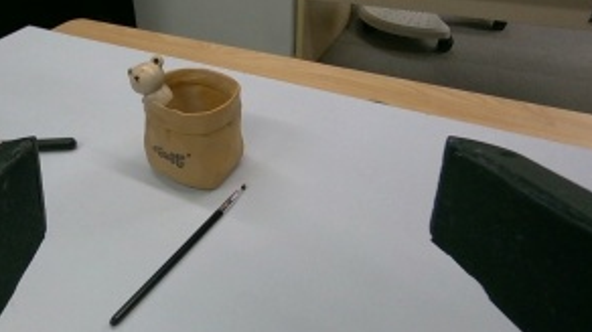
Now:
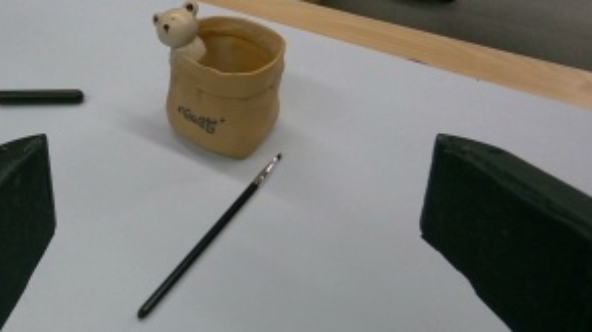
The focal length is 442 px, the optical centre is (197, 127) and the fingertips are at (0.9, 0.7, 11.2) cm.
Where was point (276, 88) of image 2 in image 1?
[236, 125]
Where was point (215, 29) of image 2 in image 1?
[184, 79]
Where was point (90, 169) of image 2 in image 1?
[77, 203]
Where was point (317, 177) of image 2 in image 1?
[277, 203]
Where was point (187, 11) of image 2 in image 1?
[154, 64]
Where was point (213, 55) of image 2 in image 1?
[184, 101]
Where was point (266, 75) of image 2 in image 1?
[223, 114]
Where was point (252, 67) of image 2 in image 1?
[211, 107]
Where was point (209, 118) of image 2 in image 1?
[178, 154]
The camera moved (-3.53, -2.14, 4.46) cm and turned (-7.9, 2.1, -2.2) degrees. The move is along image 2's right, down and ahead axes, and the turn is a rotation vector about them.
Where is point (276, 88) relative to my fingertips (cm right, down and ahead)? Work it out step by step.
Same point in image 1: (236, 125)
Lens distortion: small
With the camera's turn undone = (236, 125) rotated by (7.9, -2.1, 2.2) degrees = (221, 65)
Parallax in x = 221 - 276 = -55 px
Pixels from centre = 221 - 197 = 24 px
Depth = (focal length * move right - pixels from centre * move ahead) / parallax = (442 * (-3.53) - 24 * 4.46) / (-55) = (-1560.26 - 107.04) / (-55) = -1667.3 / (-55) = 30.3 cm
Right of the camera = (x - centre x) * depth / focal length = (276 - 197) * 30.3 / 442 = 5.4 cm
Down from the camera = (y - centre y) * depth / focal length = (88 - 127) * 30.3 / 442 = -2.7 cm
From the fingertips = (right, down, depth) - fingertips = (5.4, -2.7, 30.3) - (0.9, 0.7, 11.2) = (4.5, -3.4, 19.1) cm
Between the fingers? no
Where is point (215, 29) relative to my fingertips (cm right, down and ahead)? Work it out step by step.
Same point in image 1: (184, 79)
Lens distortion: small
With the camera's turn undone = (184, 79) rotated by (7.9, -2.1, 2.2) degrees = (170, 15)
Parallax in x = 170 - 215 = -45 px
Pixels from centre = 170 - 197 = -27 px
Depth = (focal length * move right - pixels from centre * move ahead) / parallax = (442 * (-3.53) - (-27) * 4.46) / (-45) = (-1560.26 - (-120.42)) / (-45) = -1439.84 / (-45) = 32.0 cm
Right of the camera = (x - centre x) * depth / focal length = (215 - 197) * 32.0 / 442 = 1.3 cm
Down from the camera = (y - centre y) * depth / focal length = (29 - 127) * 32.0 / 442 = -7.1 cm
From the fingertips = (right, down, depth) - fingertips = (1.3, -7.1, 32.0) - (0.9, 0.7, 11.2) = (0.4, -7.8, 20.8) cm
Between the fingers? no
